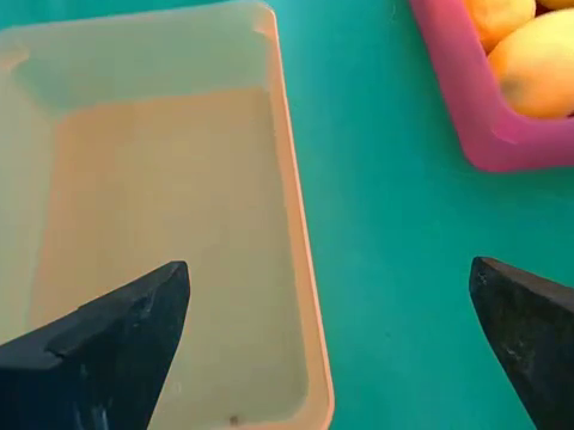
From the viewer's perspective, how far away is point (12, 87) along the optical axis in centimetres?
25.6

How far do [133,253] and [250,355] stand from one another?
10.1 cm

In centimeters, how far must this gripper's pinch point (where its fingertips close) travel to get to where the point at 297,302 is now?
13.0

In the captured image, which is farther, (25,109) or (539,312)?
(25,109)

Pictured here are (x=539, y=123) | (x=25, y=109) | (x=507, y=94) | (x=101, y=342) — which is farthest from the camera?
(x=25, y=109)

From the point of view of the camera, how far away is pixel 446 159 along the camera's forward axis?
0.274 meters

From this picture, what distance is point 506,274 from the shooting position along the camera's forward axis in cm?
9.2

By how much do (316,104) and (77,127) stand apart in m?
0.185

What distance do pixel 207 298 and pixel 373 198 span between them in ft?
0.417

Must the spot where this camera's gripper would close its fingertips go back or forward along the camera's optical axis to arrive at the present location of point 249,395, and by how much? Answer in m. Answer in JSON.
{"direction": "forward", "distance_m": 0.106}

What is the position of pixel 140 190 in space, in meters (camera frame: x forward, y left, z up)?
(0.272, 0.103, 0.017)

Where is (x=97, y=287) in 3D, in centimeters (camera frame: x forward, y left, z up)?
(24.5, 12.1, -4.6)

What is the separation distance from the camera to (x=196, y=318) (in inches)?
9.23

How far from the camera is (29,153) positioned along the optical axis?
0.266 metres

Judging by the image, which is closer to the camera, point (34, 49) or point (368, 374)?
point (368, 374)

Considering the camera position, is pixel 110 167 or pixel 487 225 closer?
pixel 487 225

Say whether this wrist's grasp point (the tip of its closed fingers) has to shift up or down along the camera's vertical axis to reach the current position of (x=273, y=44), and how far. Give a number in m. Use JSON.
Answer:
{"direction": "up", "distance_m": 0.126}

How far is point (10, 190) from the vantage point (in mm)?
244

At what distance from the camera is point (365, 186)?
26.8cm

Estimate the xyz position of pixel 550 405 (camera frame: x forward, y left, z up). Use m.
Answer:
(0.078, -0.053, -0.039)

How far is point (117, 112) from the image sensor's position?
300mm

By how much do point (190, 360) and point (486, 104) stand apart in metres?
0.229

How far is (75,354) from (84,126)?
0.922 feet

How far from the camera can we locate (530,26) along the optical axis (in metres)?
0.244

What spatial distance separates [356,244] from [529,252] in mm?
108

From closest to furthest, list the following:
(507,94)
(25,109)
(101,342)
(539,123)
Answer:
(101,342) < (539,123) < (507,94) < (25,109)

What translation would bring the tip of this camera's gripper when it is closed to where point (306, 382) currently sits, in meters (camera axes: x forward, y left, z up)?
(0.106, -0.001, -0.075)
